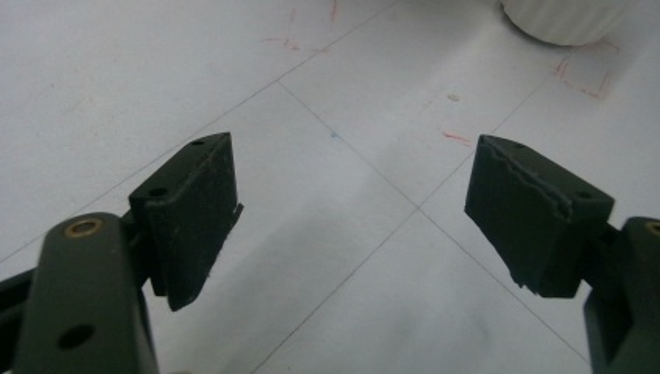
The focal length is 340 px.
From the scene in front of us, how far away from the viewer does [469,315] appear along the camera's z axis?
0.127m

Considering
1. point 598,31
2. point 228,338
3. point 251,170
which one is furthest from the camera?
point 598,31

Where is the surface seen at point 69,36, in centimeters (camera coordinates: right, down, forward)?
(-13.9, -8.0, 17.9)

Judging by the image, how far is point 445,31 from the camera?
0.628 ft

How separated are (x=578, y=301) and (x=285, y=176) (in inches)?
5.01

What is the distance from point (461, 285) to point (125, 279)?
0.115 m

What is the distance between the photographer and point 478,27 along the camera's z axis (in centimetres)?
19.5

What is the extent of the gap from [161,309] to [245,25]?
151 mm

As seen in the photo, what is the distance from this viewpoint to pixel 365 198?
0.478ft

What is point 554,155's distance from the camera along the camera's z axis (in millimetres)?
158

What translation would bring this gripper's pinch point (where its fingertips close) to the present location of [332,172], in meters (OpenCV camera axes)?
(-0.004, -0.002, 0.043)

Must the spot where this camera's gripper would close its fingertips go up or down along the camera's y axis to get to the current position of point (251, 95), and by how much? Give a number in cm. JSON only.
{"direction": "up", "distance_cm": 4.1}

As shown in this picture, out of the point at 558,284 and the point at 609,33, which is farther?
the point at 609,33

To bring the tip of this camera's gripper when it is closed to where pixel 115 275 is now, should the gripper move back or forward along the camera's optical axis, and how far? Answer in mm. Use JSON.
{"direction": "back", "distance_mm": 47}

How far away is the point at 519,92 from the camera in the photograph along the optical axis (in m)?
0.175

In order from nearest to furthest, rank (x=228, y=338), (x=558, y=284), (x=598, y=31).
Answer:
1. (x=558, y=284)
2. (x=228, y=338)
3. (x=598, y=31)

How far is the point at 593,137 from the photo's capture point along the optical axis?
6.39 inches

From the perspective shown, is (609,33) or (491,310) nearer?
(491,310)

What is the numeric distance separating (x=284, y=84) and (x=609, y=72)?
0.568ft

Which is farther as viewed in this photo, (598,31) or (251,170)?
(598,31)

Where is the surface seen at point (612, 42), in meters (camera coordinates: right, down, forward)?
(0.159, -0.081, 0.189)

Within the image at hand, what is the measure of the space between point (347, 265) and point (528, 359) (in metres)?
0.072

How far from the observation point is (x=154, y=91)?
166 millimetres

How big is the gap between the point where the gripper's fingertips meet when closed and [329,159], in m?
0.047

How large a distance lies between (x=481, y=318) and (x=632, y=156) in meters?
0.111

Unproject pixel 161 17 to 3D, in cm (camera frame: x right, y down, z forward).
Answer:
(-9.5, -9.5, 18.8)

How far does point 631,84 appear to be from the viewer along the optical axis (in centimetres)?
17.7
